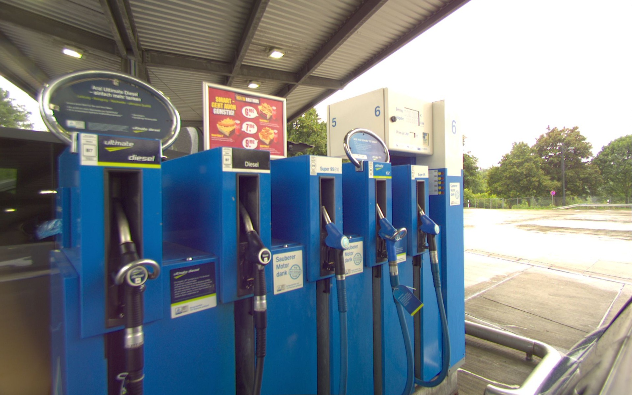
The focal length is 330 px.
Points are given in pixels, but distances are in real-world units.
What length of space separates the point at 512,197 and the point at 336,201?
193 ft

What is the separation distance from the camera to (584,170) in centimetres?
4801

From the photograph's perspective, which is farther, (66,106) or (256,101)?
(66,106)

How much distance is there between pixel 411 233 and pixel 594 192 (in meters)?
52.3

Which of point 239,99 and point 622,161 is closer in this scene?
point 239,99

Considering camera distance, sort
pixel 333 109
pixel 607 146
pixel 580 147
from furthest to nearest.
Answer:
pixel 607 146
pixel 580 147
pixel 333 109

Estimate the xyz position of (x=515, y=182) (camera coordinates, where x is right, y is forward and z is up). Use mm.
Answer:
(31229, 50162, 1603)

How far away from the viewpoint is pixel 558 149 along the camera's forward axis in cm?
4843

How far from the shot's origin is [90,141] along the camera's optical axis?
2.06 meters

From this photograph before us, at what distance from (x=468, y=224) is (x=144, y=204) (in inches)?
707

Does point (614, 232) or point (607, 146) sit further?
point (607, 146)

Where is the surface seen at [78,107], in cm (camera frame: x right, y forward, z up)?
(-957, 1341, 339)

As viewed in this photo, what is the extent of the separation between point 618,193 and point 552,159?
11.5 metres

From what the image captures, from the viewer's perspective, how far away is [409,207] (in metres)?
31.0

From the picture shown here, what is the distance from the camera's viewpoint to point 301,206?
201cm

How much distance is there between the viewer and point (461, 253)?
8542 mm

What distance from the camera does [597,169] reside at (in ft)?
156

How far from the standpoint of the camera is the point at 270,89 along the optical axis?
161cm

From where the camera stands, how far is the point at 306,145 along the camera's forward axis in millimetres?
1559

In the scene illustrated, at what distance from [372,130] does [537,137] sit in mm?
66001

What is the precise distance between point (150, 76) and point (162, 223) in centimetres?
148

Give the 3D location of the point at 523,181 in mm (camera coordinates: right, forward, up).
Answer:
(31616, 48790, 1745)

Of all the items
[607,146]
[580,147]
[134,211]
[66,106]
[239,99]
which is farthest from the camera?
[607,146]
